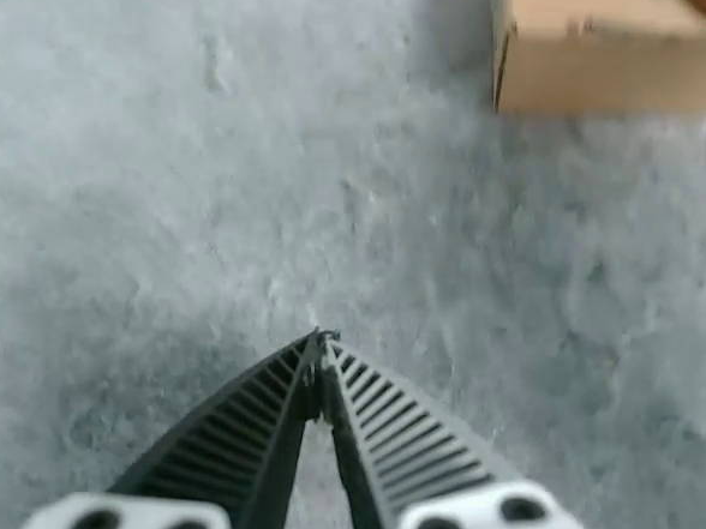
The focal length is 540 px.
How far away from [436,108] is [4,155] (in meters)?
0.212

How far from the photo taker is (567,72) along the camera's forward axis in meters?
0.204

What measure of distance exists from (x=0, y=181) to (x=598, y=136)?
0.895 feet

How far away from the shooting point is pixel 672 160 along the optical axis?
0.212 metres

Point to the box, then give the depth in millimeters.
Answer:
(605,74), 203 millimeters

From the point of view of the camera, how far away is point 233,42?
276 millimetres

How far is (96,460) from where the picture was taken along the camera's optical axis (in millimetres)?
198

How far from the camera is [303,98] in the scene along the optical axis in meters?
0.253

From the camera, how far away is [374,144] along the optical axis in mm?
236

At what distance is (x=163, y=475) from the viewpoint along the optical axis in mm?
85

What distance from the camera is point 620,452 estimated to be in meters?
0.173

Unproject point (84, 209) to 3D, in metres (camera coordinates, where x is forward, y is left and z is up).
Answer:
(0.246, 0.122, 0.025)

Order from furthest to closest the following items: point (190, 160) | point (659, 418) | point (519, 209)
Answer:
point (190, 160), point (519, 209), point (659, 418)

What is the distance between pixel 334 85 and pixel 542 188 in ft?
0.350

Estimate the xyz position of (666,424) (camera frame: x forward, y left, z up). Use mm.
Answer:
(174, -100, -51)

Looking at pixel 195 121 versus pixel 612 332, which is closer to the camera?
pixel 612 332

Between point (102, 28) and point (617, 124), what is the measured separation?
0.266 m

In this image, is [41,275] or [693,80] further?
[41,275]
